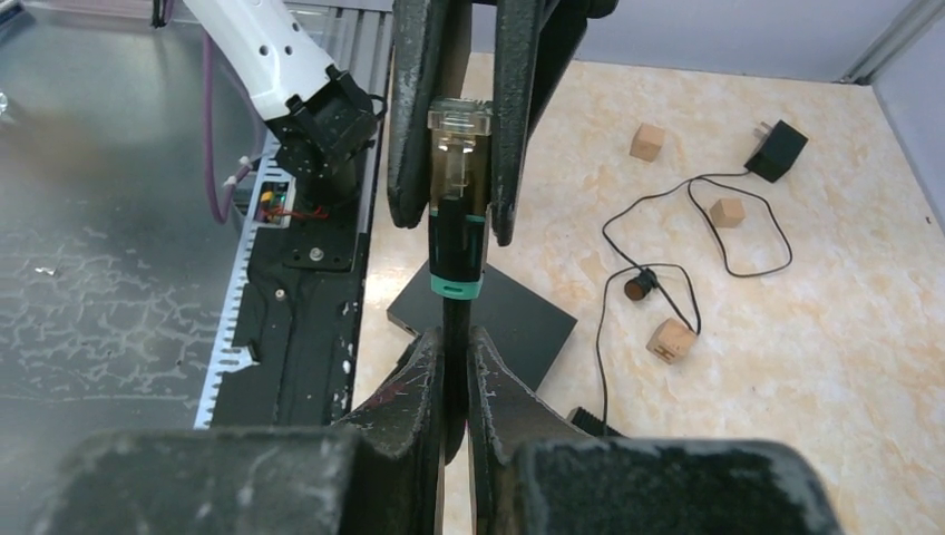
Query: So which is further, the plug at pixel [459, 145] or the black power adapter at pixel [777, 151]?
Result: black power adapter
